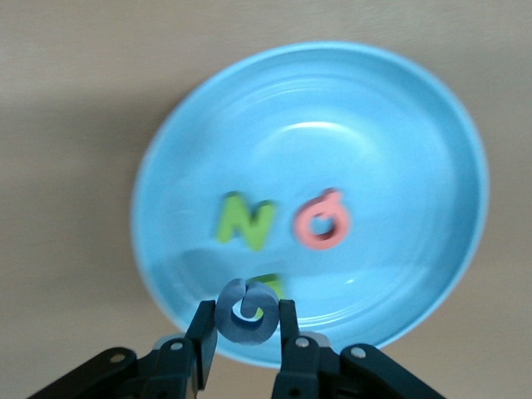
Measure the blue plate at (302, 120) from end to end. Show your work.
Physical size ≈ 19.0 cm
Edges: (141, 167), (484, 217)
Apparent size = √((484 − 141)² + (217 − 167)²) = 347 px
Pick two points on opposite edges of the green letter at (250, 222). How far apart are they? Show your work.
Physical size ≈ 2.9 cm
Edges: (222, 215), (269, 228)
Apparent size = √((269 − 222)² + (228 − 215)²) = 49 px
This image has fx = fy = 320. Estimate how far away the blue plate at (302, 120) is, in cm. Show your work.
Distance from the camera = focal length × physical size ÷ apparent size = 320 × 19.0 ÷ 347 = 17.5 cm
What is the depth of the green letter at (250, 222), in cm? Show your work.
Distance from the camera = focal length × physical size ÷ apparent size = 320 × 2.9 ÷ 49 = 18.9 cm
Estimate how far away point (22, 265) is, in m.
0.198
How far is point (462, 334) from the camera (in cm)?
25.2
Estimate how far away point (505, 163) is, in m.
0.204
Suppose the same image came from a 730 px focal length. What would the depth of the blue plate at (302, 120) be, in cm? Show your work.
Distance from the camera = focal length × physical size ÷ apparent size = 730 × 19.0 ÷ 347 = 40.0 cm
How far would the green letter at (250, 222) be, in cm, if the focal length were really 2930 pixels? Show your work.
Distance from the camera = focal length × physical size ÷ apparent size = 2930 × 2.9 ÷ 49 = 173.4 cm
